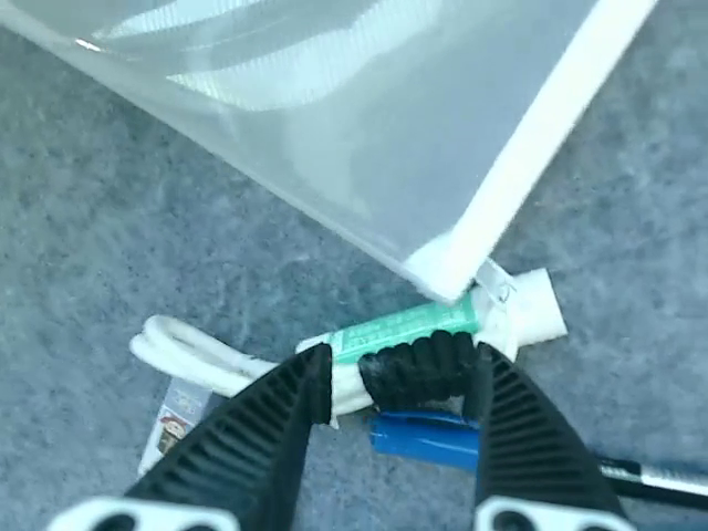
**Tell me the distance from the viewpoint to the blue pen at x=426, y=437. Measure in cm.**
16.0 cm

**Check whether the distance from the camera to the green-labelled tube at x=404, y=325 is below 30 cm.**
yes

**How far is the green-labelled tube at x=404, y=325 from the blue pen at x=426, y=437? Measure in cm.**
3.8 cm

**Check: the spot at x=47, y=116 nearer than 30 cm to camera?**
yes

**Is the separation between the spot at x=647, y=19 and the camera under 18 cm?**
yes

